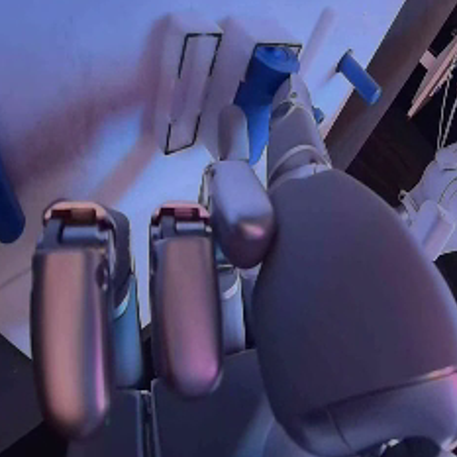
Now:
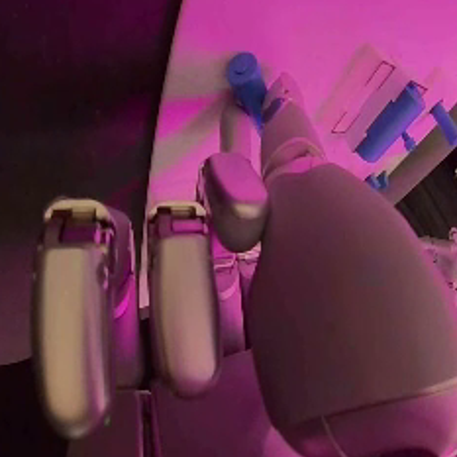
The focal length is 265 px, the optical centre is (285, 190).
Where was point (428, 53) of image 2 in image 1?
[300, 0]
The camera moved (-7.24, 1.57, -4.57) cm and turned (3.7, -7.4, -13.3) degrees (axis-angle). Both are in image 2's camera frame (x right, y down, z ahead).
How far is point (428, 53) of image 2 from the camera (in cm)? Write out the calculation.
Same point in image 1: (300, 0)
Lens distortion: too large to triangulate
Depth by eye ≈ 19.1 cm
